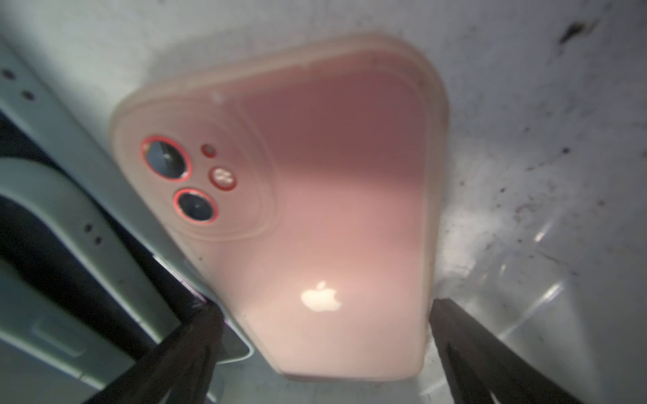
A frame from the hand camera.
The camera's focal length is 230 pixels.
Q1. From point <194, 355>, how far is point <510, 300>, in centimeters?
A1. 11.8

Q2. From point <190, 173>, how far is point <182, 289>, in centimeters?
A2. 5.6

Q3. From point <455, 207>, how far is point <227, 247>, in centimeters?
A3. 7.3

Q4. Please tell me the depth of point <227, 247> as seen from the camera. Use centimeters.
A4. 7.4

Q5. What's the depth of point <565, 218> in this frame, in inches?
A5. 2.7

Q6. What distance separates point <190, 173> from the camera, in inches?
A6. 2.4

